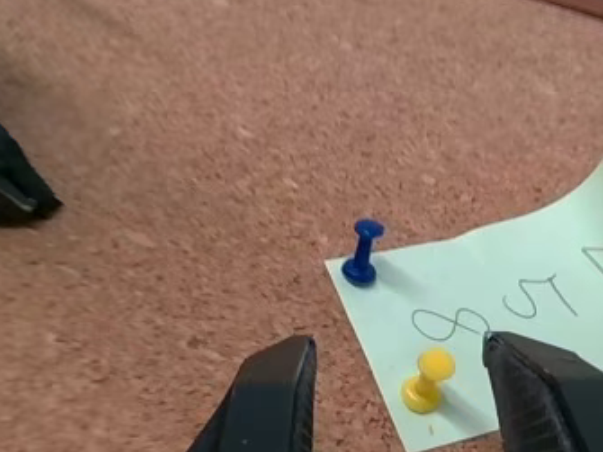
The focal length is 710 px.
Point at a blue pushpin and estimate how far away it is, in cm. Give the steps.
Location: (360, 253)
Endpoints: (356, 284), (368, 219)
Apparent span = sqrt((368 - 356)^2 + (284 - 219)^2) = 66 px
Physical span ≈ 1.5 cm
Depth = focal length * physical span / apparent span = 710 * 1.5 / 66 = 16.1 cm
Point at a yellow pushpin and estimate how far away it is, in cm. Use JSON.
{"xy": [429, 382], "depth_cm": 13.0}
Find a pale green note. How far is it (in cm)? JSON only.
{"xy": [531, 314], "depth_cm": 15.1}
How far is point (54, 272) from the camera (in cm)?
15.3
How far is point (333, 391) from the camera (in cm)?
13.5
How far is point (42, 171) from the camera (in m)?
0.178
